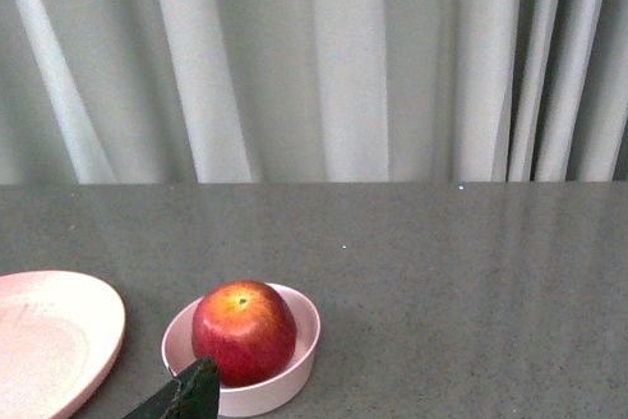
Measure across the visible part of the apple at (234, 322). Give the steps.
Physical size ~ 8.0 cm
Edges: (207, 294), (281, 371)
Size in pixels = sqrt((281 - 207)**2 + (371 - 294)**2) = 107 px
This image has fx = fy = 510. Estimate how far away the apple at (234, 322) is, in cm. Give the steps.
Distance = focal length * physical size / size in pixels = 510 * 8.0 / 107 = 38.1 cm
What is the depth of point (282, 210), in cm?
64.8
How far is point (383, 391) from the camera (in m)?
0.393
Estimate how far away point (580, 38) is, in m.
0.577
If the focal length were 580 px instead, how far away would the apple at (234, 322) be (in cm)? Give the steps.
Distance = focal length * physical size / size in pixels = 580 * 8.0 / 107 = 43.4 cm
